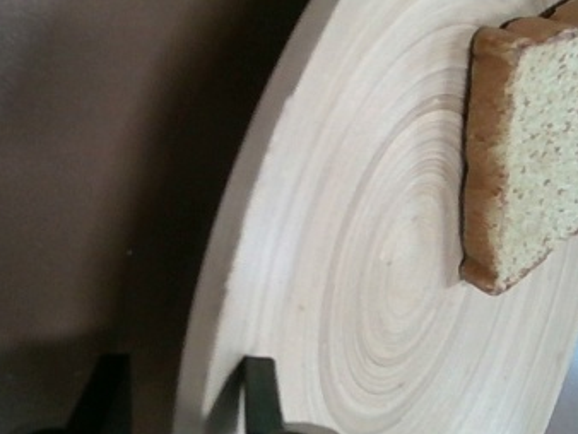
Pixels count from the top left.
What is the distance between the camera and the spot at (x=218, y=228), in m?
approx. 0.127 m
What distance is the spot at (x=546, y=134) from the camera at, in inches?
approx. 10.8 in
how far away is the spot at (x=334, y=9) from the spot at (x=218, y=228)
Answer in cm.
approx. 5.0 cm
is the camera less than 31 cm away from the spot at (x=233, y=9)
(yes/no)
yes
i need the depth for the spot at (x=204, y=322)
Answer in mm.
approx. 128 mm
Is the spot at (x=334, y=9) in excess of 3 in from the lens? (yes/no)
yes
